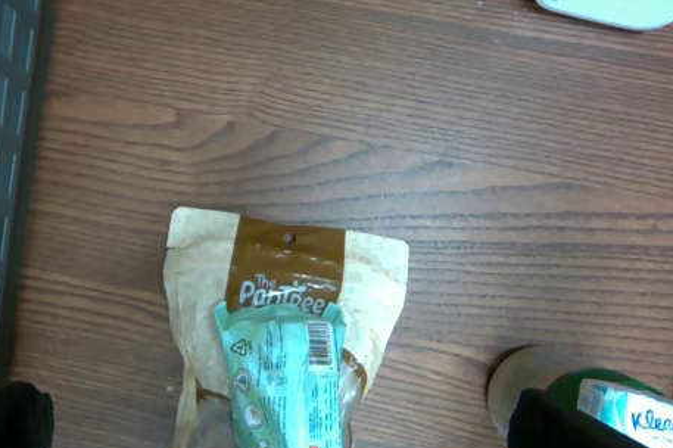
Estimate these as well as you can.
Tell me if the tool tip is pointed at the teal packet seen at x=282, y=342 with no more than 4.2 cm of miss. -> no
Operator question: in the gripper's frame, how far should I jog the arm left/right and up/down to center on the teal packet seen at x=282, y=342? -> right: 0.4 cm, then down: 9.5 cm
